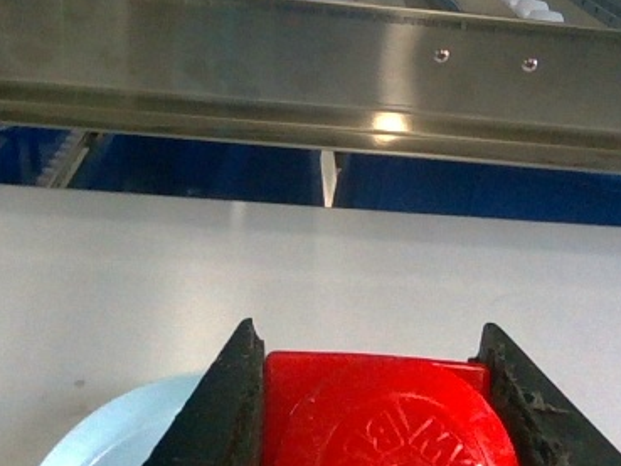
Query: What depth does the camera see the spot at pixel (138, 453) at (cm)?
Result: The picture puts the spot at pixel (138, 453) at a depth of 35.1 centimeters.
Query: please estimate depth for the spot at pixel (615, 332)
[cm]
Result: The camera is separated from the spot at pixel (615, 332) by 47.1 centimeters.
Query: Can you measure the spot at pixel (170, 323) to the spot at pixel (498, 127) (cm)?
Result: The segment joining the spot at pixel (170, 323) and the spot at pixel (498, 127) has a length of 24.9 centimeters.
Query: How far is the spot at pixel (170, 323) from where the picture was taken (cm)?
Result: The spot at pixel (170, 323) has a depth from the camera of 42.6 centimeters.
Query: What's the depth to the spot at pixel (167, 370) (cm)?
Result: The estimated depth of the spot at pixel (167, 370) from the camera is 39.8 centimeters.
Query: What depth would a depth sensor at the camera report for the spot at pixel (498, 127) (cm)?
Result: As far as I can tell, the spot at pixel (498, 127) is 44.6 centimeters from the camera.
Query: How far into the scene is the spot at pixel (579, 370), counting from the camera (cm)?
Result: From where the picture was taken, the spot at pixel (579, 370) is about 44.1 centimeters away.
